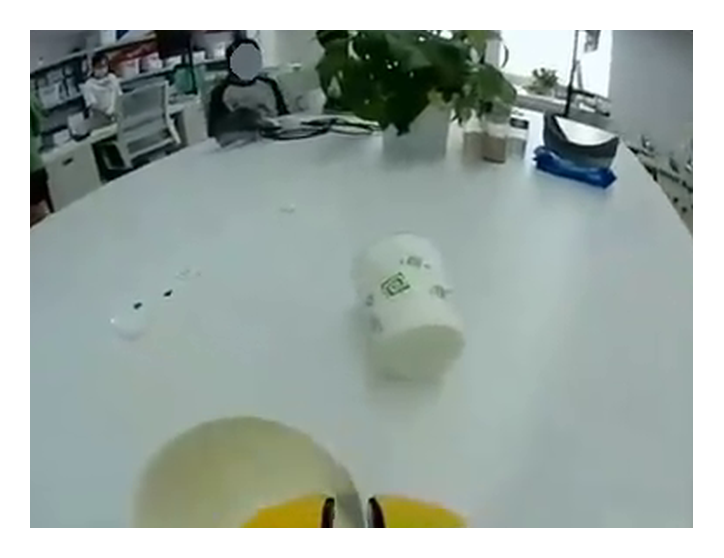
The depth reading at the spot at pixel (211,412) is 214 millimeters.
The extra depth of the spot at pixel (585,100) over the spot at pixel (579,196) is 2082 millimeters.
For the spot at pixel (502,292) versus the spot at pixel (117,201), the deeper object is the spot at pixel (117,201).
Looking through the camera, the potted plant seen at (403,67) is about 536 millimeters away.
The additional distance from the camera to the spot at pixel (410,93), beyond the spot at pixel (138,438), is 408 millimeters.
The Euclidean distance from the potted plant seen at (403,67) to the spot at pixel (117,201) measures 572 millimeters.
